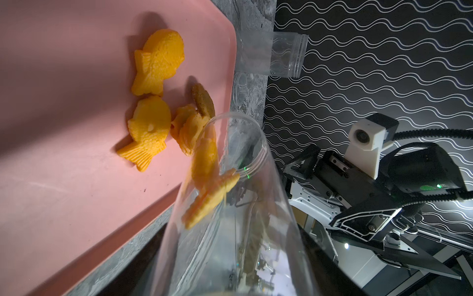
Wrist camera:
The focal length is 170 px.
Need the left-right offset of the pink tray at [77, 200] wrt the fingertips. 10.5 cm to the left
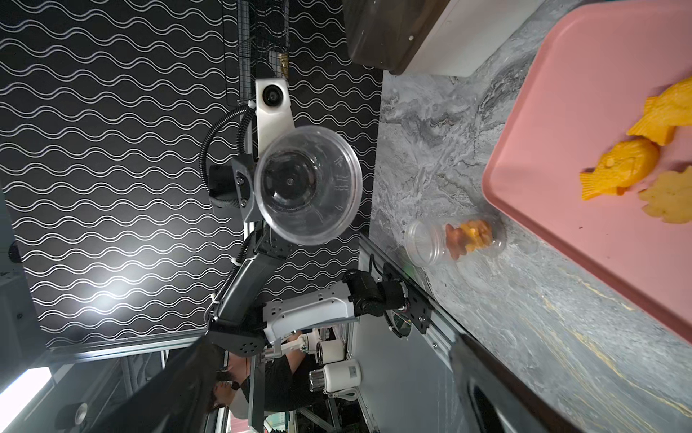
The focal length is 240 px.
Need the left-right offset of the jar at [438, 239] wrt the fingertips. 13.3 cm to the right
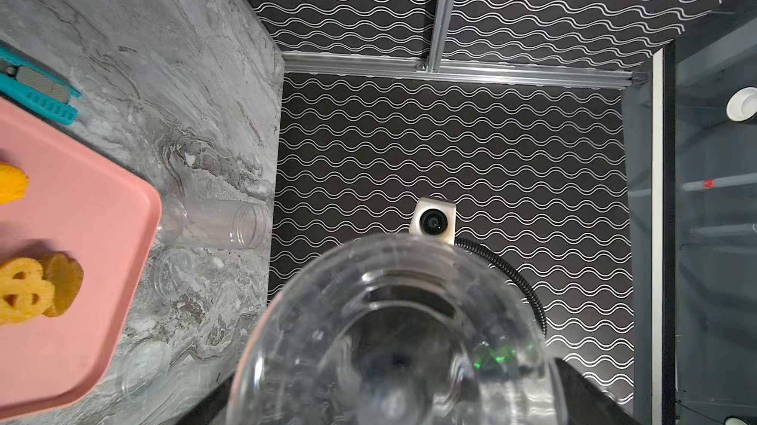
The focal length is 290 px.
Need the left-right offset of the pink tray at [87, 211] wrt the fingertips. 32.6 cm to the left
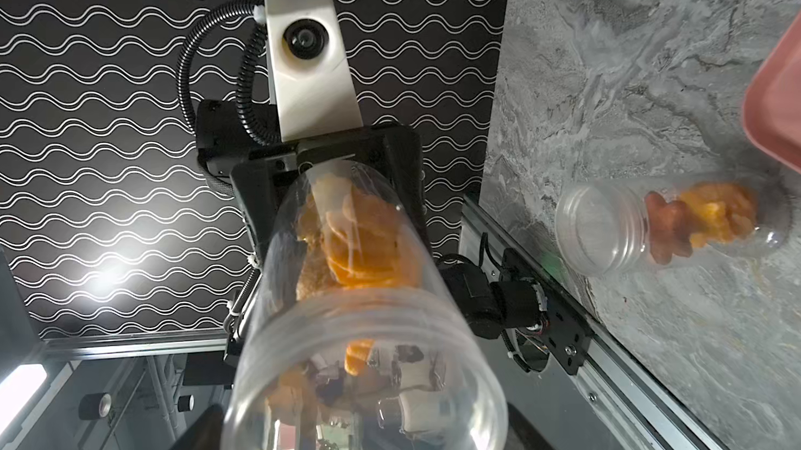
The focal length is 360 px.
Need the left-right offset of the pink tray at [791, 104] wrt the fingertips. 28.3 cm to the right
